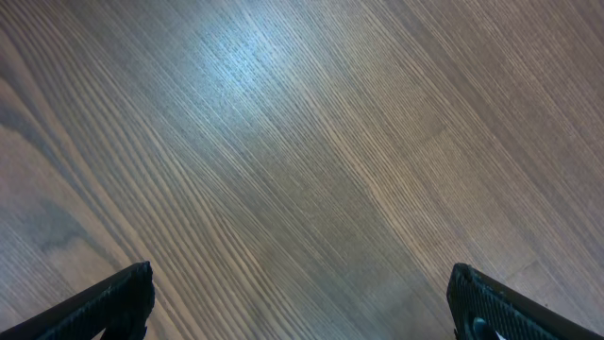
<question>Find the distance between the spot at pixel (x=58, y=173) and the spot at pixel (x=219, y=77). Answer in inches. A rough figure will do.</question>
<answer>7 in</answer>
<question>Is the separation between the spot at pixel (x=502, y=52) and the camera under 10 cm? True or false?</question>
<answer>false</answer>
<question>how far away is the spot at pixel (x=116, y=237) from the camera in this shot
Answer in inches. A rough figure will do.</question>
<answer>11 in</answer>
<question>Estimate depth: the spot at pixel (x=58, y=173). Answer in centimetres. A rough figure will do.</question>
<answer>28 cm</answer>
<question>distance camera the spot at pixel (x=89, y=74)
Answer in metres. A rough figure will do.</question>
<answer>0.27 m</answer>
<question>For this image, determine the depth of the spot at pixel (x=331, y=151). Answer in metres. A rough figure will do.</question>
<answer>0.29 m</answer>
